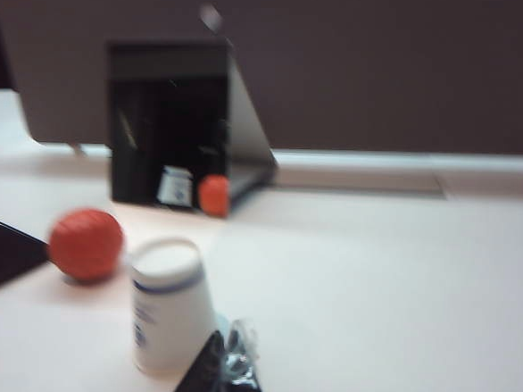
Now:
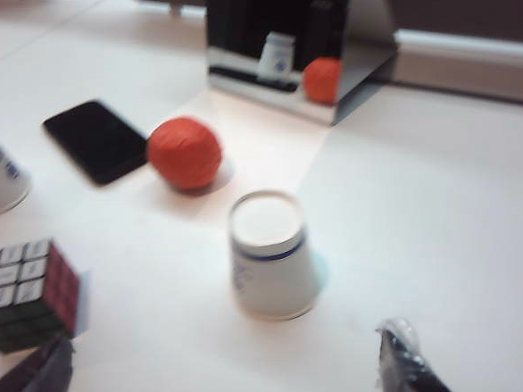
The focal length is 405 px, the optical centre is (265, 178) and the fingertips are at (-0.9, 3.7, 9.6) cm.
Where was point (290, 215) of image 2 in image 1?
[189, 253]
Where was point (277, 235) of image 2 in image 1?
[176, 266]
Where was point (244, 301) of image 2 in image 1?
[146, 360]
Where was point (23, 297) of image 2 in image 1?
out of view
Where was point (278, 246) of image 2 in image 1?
[178, 275]
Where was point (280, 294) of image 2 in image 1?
[182, 338]
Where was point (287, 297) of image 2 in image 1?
[189, 343]
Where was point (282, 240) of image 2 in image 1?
[181, 269]
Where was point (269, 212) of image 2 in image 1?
[170, 254]
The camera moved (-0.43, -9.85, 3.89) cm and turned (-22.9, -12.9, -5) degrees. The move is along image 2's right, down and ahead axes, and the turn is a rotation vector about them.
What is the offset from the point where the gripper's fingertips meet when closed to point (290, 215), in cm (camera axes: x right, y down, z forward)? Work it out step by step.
In image 1: (189, 253)
Lens distortion: small
Corrected for the turn = (189, 253) rotated by (22.9, 12.9, 5) degrees = (283, 86)
Shift in y = 86 - 215 = -129 px
Pixels from centre = 86 - 178 = -92 px
Depth = (focal length · move down - pixels from centre · move ahead) / shift = (405 · (-9.85) - (-92) · 3.89) / (-129) = (-3989.25 - (-357.88)) / (-129) = -3631.37 / (-129) = 28.2 cm
Right of the camera = (x - centre x) · depth / focal length = (290 - 265) · 28.2 / 405 = 1.7 cm
Down from the camera = (y - centre y) · depth / focal length = (215 - 178) · 28.2 / 405 = 2.6 cm
From the fingertips = (right, down, depth) - fingertips = (1.7, 2.6, 28.2) - (-0.9, 3.7, 9.6) = (2.6, -1.1, 18.6) cm
Between the fingers? no
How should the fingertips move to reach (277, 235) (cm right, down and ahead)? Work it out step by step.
In image 1: (176, 266)
Lens distortion: small
Corrected for the turn = (176, 266) rotated by (22.9, 12.9, 5) degrees = (270, 97)
Shift in y = 97 - 235 = -138 px
Pixels from centre = 97 - 178 = -81 px
Depth = (focal length · move down - pixels from centre · move ahead) / shift = (405 · (-9.85) - (-81) · 3.89) / (-138) = (-3989.25 - (-315.09)) / (-138) = -3674.16 / (-138) = 26.6 cm
Right of the camera = (x - centre x) · depth / focal length = (277 - 265) · 26.6 / 405 = 0.8 cm
Down from the camera = (y - centre y) · depth / focal length = (235 - 178) · 26.6 / 405 = 3.7 cm
From the fingertips = (right, down, depth) - fingertips = (0.8, 3.7, 26.6) - (-0.9, 3.7, 9.6) = (1.7, 0.0, 17.0) cm
Between the fingers? no
